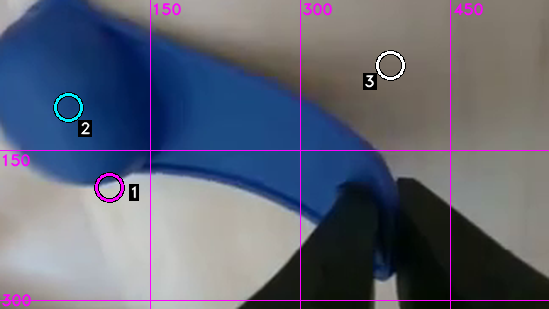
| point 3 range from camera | 10.9 cm |
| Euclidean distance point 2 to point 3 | 7.5 cm |
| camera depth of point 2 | 13.2 cm |
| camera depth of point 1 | 17.8 cm |
